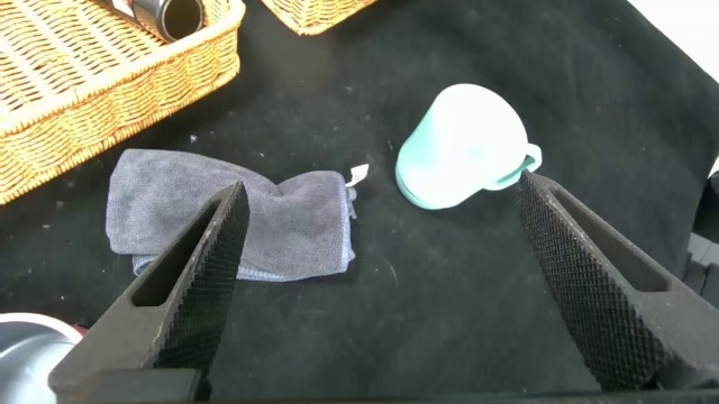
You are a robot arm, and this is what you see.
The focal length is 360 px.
From the camera's viewpoint, is the point at [201, 170] closer in than the point at [649, 58]? Write 1 for yes and 0 for no.
Answer:
1
From the camera's viewpoint, is the point at [178, 334] closer in than the point at [645, 118]? Write 1 for yes and 0 for no.
Answer:
1
From the camera's viewpoint, is the point at [402, 115] closer in than the point at [552, 212]? Write 1 for yes and 0 for no.
Answer:
0
Estimate the distance that separates the point at [201, 170] and the point at [645, 118].
Answer:
56.5 centimeters.
Guess how far the point at [531, 67] is from the lens.
Answer:
46.1 centimeters.
Between the point at [552, 212] and the point at [531, 67], what's the distance?
Answer:
43.4 centimeters.
how far is it the point at [178, 334] to the point at [402, 115]
Answer:
33.3 centimeters.
